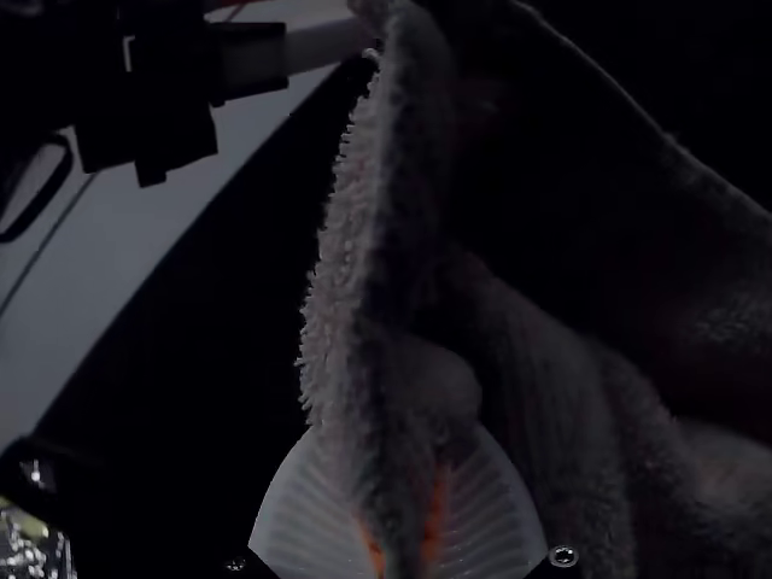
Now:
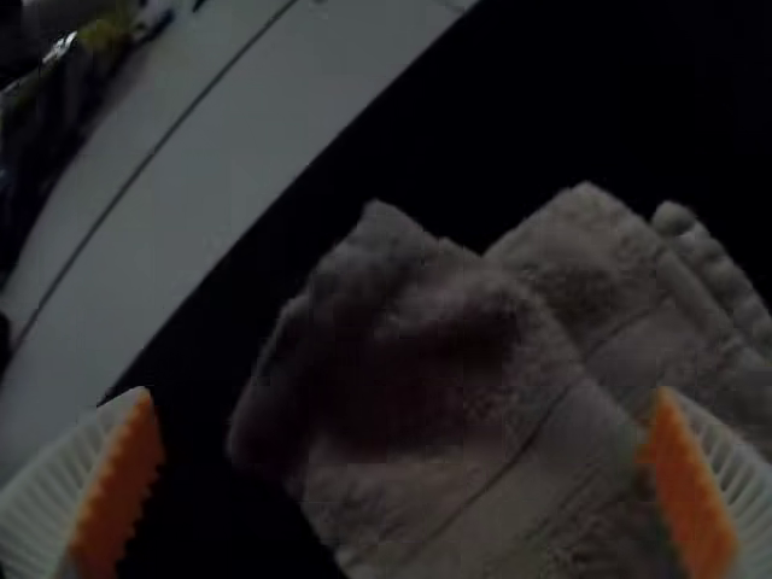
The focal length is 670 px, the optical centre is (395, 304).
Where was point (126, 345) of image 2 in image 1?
[118, 291]
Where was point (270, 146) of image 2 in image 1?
[249, 109]
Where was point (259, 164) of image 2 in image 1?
[240, 124]
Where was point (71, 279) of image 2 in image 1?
[51, 251]
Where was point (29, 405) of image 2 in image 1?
[14, 370]
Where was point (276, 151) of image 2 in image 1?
[255, 112]
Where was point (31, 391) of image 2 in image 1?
[16, 357]
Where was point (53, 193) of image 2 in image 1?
[20, 185]
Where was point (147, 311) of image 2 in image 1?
[139, 259]
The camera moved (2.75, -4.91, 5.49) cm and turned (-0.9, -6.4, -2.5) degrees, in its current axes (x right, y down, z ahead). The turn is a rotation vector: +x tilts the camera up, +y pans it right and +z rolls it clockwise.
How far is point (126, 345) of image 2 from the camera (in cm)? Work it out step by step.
In image 1: (118, 291)
Lens distortion: too large to triangulate
Depth ≈ 39.1 cm
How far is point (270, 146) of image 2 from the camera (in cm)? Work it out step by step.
In image 1: (249, 109)
Lens distortion: too large to triangulate
Depth ≈ 37.1 cm
